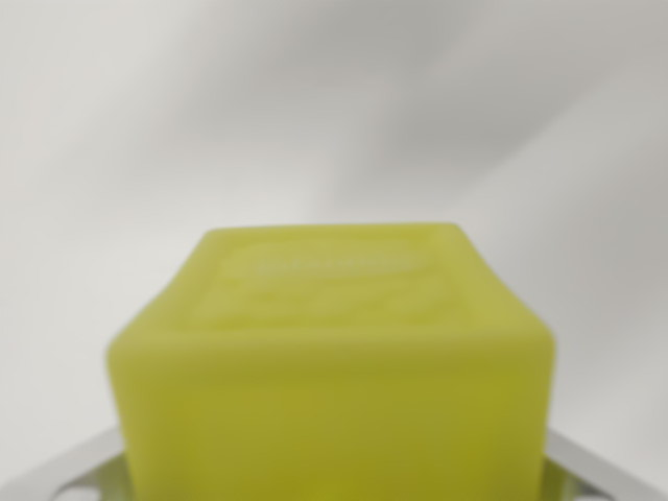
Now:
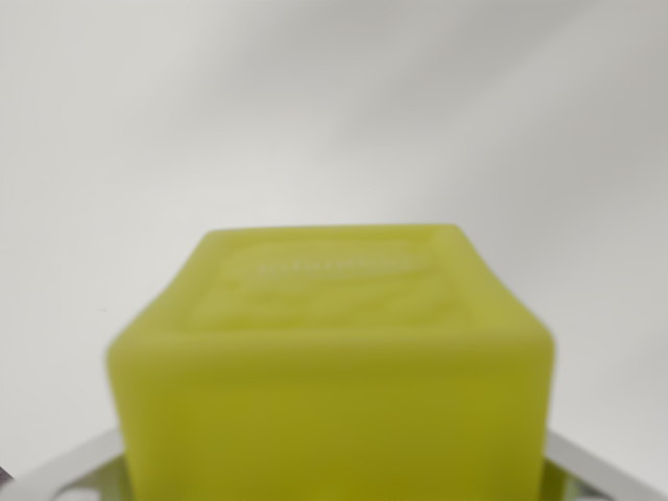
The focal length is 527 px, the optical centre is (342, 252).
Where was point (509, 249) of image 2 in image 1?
[584, 327]
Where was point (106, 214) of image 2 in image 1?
out of view
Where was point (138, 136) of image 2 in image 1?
[31, 165]
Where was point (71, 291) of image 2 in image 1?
out of view
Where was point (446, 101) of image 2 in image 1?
[495, 112]
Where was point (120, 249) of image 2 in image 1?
[16, 328]
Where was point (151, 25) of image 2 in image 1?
out of view
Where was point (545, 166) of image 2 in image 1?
[642, 208]
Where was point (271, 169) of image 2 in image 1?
[233, 213]
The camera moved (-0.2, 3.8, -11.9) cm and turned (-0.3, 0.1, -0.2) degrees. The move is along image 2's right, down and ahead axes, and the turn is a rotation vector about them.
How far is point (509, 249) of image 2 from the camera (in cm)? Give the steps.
Match in image 1: (584, 327)
Lens distortion: small
With the camera's turn undone = (584, 327) rotated by (0.3, -0.1, 0.2) degrees = (582, 325)
Parallax in y = 325 - 249 = 76 px
Pixels from centre = 325 - 252 = 73 px
Depth = (focal length * move down - pixels from centre * move ahead) / parallax = (527 * 3.8 - 73 * (-11.9)) / 76 = (2002.6 - (-868.7)) / 76 = 2871.3 / 76 = 37.8 cm
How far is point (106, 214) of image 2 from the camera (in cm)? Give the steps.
Match in image 1: out of view, so can't triangulate
Depth: about 37.3 cm
